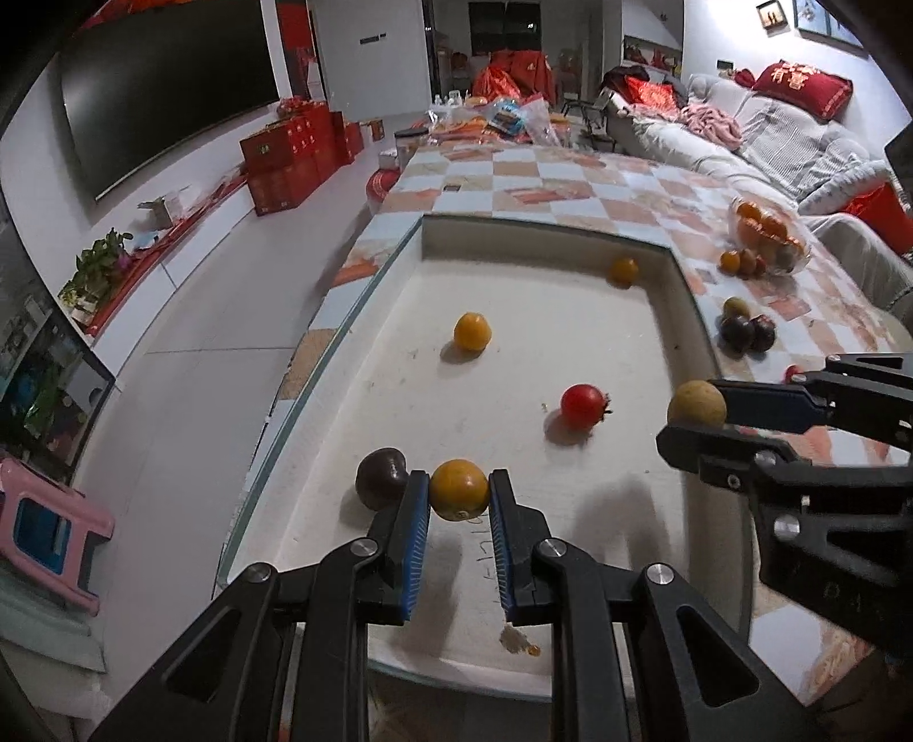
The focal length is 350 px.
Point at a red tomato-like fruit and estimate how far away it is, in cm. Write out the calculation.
Pixel: (585, 405)
Edge pixels: (584, 384), (584, 428)
Size in pixels = 428 - 384 = 44 px
Real size ≈ 2.1 cm
Distance = focal length · real size / size in pixels = 350 · 2.1 / 44 = 16.7 cm
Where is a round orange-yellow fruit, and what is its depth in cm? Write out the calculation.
Pixel: (457, 490)
Edge pixels: (459, 459), (459, 520)
Size in pixels = 520 - 459 = 61 px
Real size ≈ 2.1 cm
Distance = focal length · real size / size in pixels = 350 · 2.1 / 61 = 12.0 cm
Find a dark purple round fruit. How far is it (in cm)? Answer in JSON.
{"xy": [736, 331], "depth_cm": 19.9}
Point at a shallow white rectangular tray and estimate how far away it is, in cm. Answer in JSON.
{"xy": [388, 382], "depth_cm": 20.1}
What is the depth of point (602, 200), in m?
0.362
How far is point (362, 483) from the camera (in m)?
0.141
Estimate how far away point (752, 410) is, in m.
0.104
